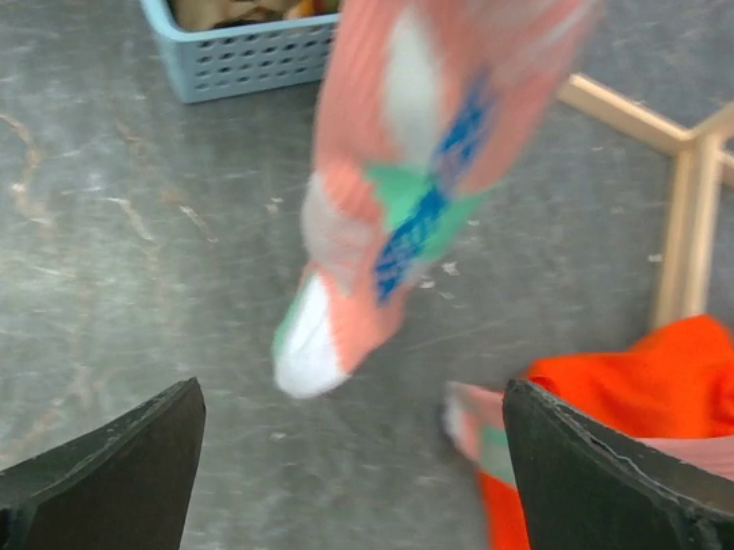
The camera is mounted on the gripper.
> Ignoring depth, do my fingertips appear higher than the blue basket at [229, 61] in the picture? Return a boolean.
False
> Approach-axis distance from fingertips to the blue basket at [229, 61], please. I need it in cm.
29.7 cm
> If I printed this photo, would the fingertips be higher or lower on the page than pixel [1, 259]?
Lower
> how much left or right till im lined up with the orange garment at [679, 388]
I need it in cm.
Right 23.2 cm
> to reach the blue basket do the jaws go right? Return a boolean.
False
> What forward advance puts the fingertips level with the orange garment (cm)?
14.9 cm
